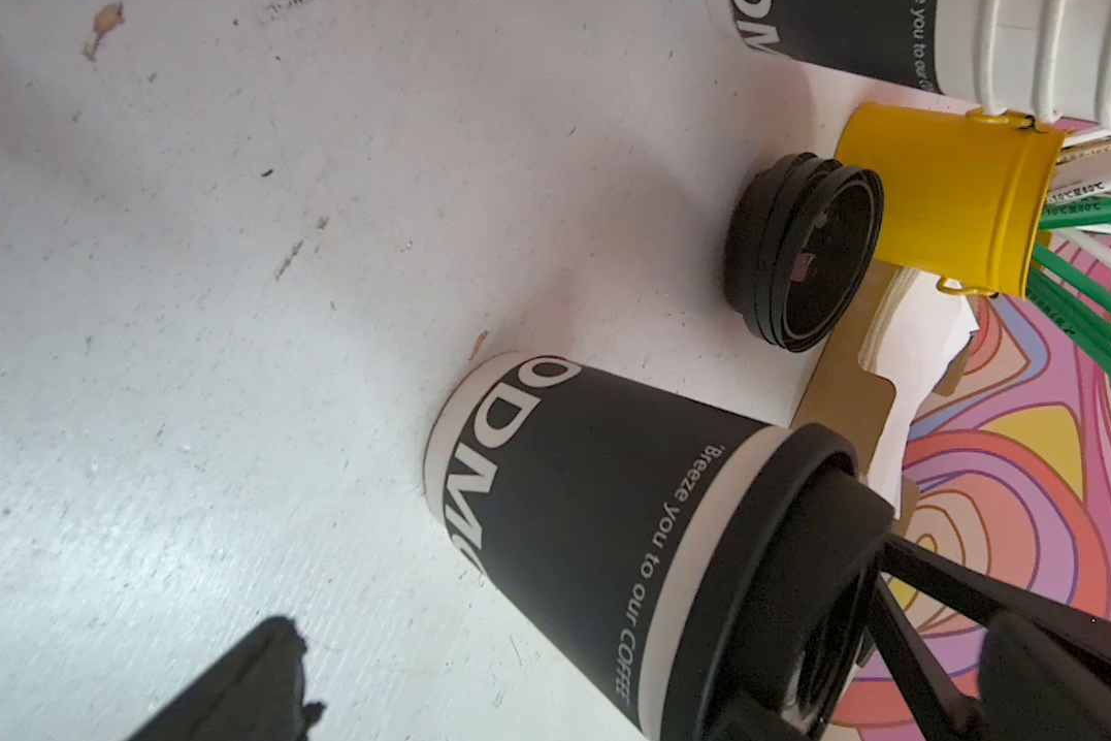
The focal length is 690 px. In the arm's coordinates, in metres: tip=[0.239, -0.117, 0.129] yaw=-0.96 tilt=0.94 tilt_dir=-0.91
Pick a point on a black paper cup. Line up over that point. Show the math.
Black paper cup: pixel (673, 528)
Where the gripper would land: (227, 370)
Gap right in the image ≈ 0.049 m
Gap up in the image ≈ -0.032 m
Image right, in the arm's axes = (cos(yaw), sin(yaw)) = (cos(-0.96), sin(-0.96)) = (0.574, -0.819)
Image up, in the arm's axes = (-sin(yaw), cos(yaw)) = (0.819, 0.574)
Move = gap right × image right + gap up × image up = 0.049 × (0.574, -0.819) + (-0.032) × (0.819, 0.574) = (0.002, -0.058) m
Goal = tip + move = (0.239, -0.117) + (0.002, -0.058) = (0.241, -0.175) m
Distance to move = √(0.002² + (-0.058)²) = 0.058 m
Already lined up (within 0.02 m)? 0.058 ≥ 0.02, so no
